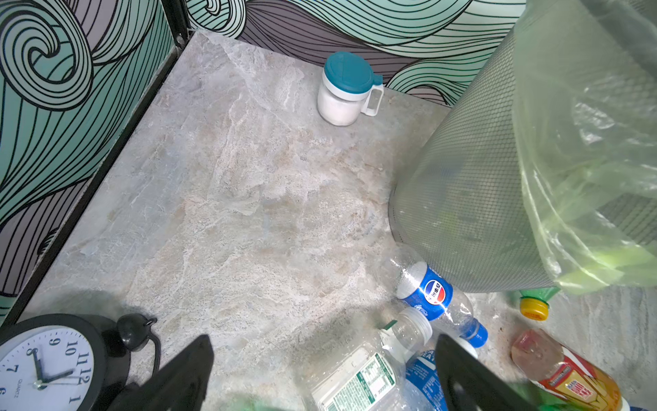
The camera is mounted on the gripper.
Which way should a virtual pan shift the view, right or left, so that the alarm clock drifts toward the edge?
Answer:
Right
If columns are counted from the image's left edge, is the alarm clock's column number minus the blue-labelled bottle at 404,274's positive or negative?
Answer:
Negative
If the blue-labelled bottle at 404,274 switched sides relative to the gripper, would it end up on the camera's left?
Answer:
Yes
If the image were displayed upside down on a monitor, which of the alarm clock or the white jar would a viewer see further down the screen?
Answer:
The white jar
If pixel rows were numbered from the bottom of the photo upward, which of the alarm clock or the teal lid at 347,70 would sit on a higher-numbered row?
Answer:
The teal lid
